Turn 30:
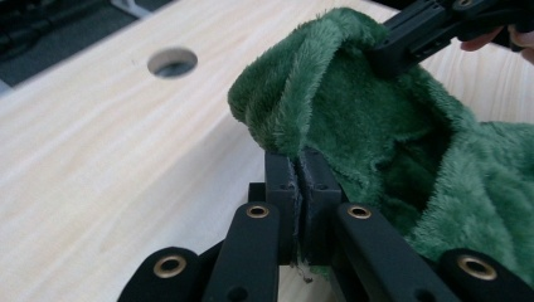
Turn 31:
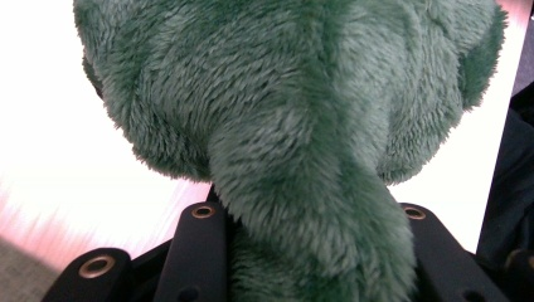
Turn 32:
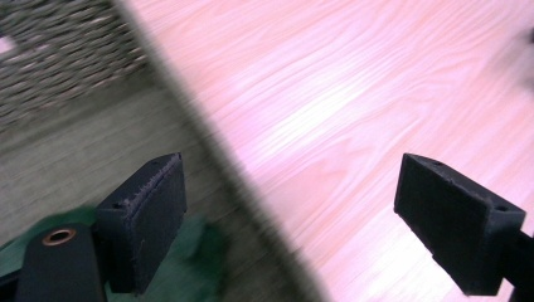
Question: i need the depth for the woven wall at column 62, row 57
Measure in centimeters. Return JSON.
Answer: {"estimate_cm": 24.3}

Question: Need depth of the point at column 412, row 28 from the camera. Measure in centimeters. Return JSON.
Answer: {"estimate_cm": 35.2}

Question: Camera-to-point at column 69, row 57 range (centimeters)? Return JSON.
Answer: {"estimate_cm": 24.7}

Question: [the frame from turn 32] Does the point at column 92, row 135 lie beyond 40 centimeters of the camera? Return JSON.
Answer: {"estimate": false}

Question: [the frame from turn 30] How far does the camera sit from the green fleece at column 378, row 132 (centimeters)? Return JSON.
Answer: {"estimate_cm": 15.5}

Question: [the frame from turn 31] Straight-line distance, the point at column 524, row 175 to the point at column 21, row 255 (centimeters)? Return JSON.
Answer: {"estimate_cm": 54.9}

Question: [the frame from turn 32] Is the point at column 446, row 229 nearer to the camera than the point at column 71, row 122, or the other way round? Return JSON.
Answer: {"estimate": "point at column 446, row 229"}

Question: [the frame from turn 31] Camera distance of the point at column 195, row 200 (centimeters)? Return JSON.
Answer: {"estimate_cm": 24.1}

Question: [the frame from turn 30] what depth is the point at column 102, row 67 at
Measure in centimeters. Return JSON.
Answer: {"estimate_cm": 27.0}

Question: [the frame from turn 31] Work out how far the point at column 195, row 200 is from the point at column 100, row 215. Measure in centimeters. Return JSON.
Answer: {"estimate_cm": 8.2}

